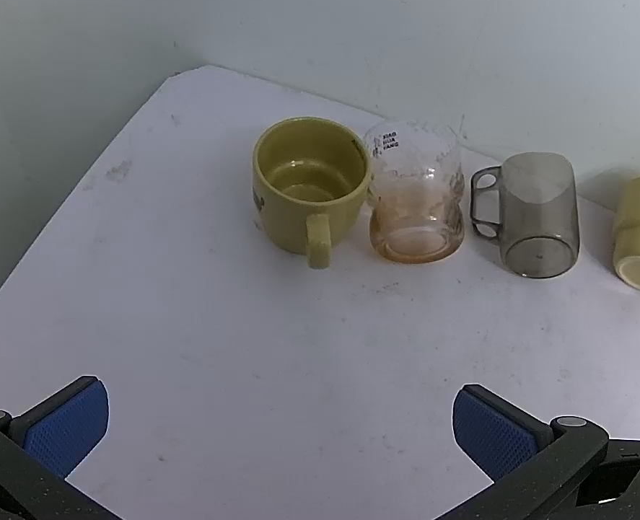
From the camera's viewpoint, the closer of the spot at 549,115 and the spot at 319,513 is the spot at 319,513.
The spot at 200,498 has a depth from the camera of 325mm.
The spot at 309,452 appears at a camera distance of 349mm.
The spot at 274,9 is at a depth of 473mm.
